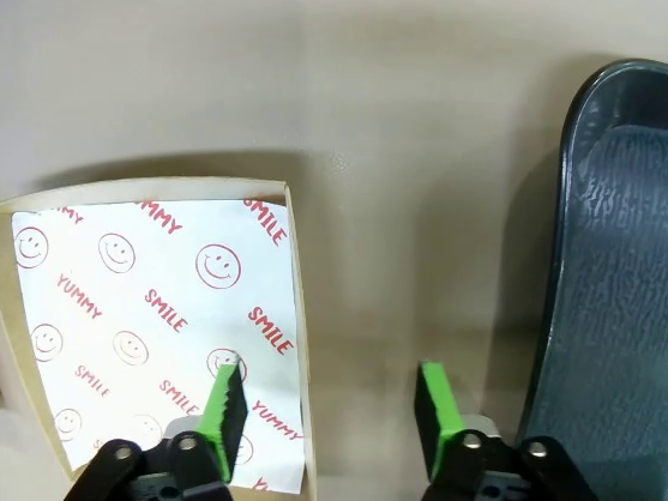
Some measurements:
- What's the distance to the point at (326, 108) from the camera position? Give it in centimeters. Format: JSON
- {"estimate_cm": 14}
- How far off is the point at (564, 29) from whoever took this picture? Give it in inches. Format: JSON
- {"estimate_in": 5}
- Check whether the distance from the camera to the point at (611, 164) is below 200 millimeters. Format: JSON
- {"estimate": true}
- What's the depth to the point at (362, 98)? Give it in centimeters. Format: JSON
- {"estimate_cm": 13}
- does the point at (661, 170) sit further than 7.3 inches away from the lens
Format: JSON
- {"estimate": false}
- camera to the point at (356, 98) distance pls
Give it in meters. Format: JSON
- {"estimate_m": 0.13}
